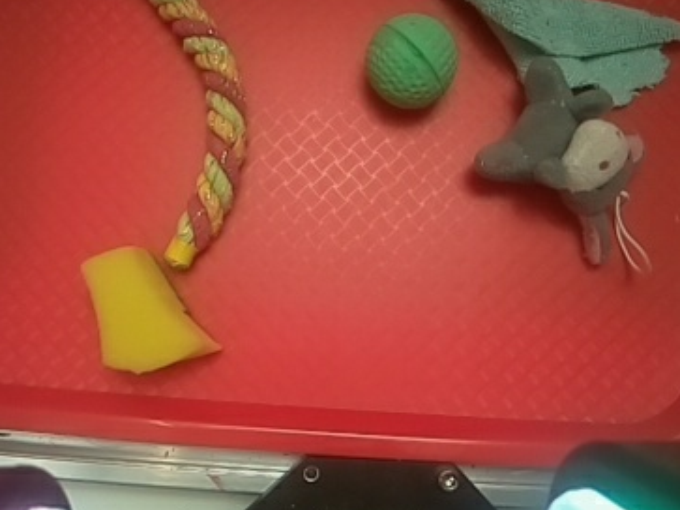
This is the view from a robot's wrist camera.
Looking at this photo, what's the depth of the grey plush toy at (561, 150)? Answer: about 26.6cm
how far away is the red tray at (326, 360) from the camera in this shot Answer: about 28.2cm
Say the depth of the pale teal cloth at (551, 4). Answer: about 29.1cm
